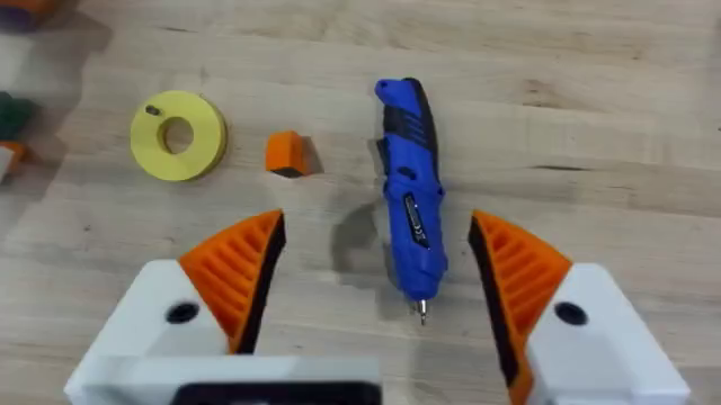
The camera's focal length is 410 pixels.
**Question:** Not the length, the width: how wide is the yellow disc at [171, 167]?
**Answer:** 9.3 centimeters wide.

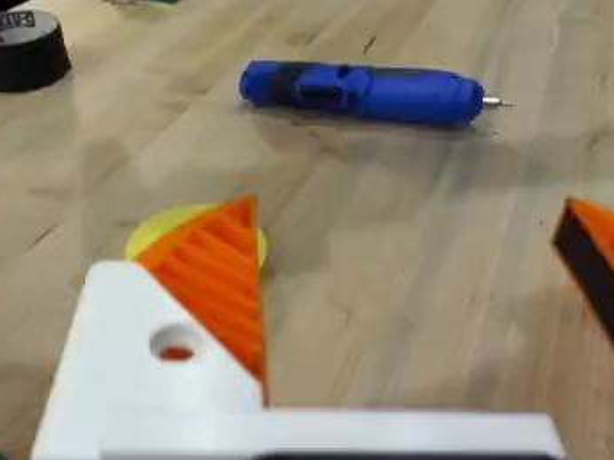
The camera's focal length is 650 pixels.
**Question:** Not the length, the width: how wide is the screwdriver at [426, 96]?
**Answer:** 4.2 centimeters wide.

